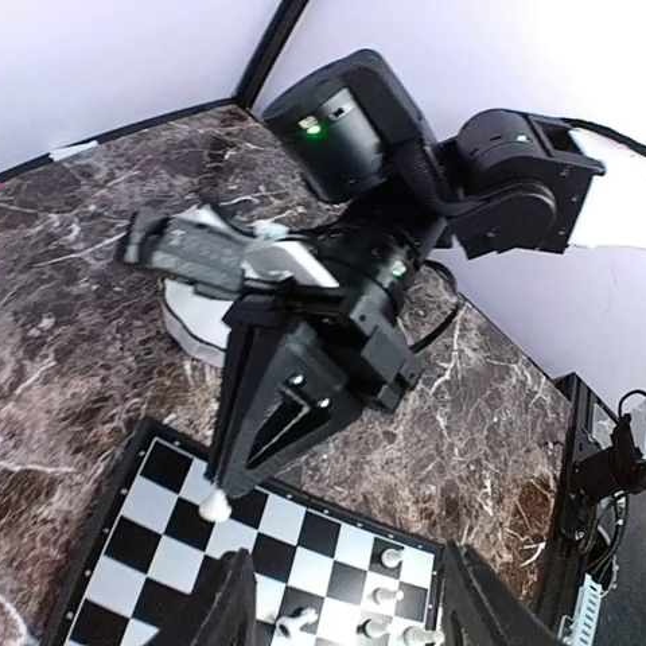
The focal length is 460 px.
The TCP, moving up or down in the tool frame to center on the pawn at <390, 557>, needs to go 227 mm down.
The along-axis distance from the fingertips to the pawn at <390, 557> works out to 175 mm.
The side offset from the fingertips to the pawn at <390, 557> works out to 39 mm to the right.
